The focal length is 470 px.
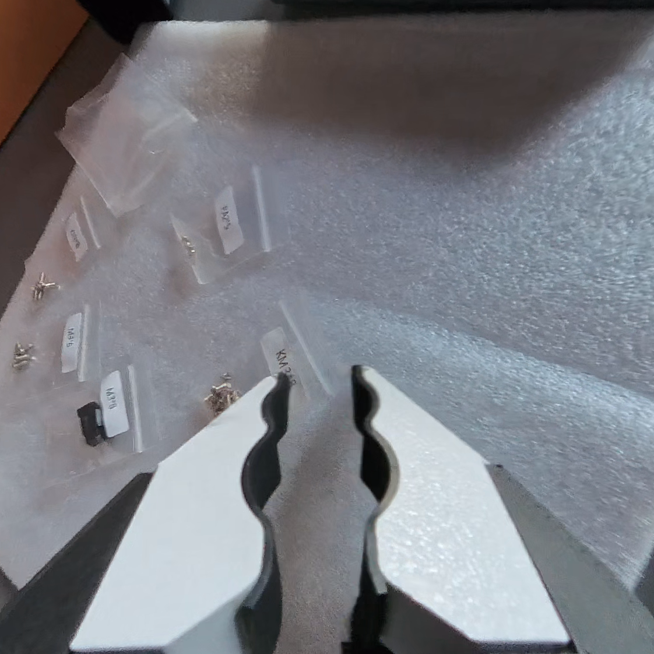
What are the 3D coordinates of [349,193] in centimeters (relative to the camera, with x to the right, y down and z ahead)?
(0.8, -4.6, 18.7)

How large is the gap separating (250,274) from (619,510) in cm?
14.9

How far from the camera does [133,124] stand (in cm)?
25.6

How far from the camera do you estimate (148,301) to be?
0.217 m

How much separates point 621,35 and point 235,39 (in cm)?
16.6

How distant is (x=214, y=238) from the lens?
212 mm

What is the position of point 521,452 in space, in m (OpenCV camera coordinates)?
(0.054, 0.036, 0.126)

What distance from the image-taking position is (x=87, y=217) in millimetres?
259

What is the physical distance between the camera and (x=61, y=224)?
0.894 ft

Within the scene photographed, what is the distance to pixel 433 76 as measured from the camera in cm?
18.8

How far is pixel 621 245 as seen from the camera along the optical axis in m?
0.137

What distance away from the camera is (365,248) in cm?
17.5

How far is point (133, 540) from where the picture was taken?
0.241 ft

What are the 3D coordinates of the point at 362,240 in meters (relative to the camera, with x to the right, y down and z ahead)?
(0.012, -0.028, 0.177)
